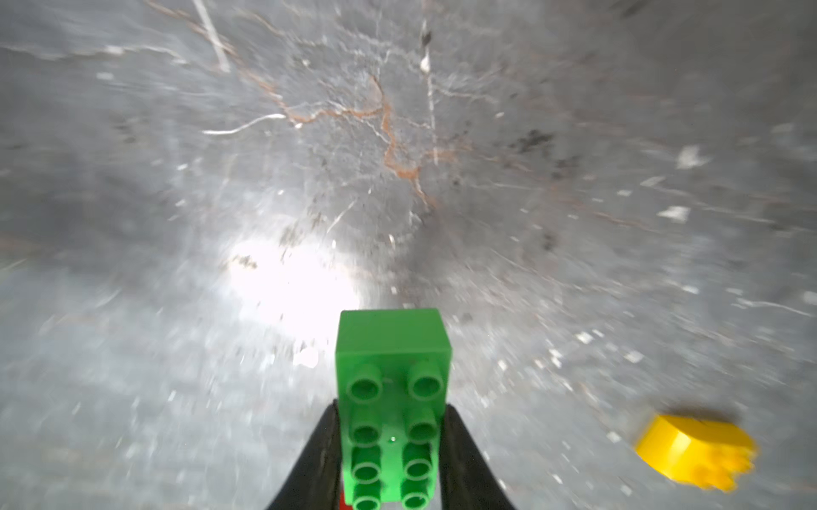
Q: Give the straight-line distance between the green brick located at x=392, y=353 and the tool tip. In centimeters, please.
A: About 3.3 cm
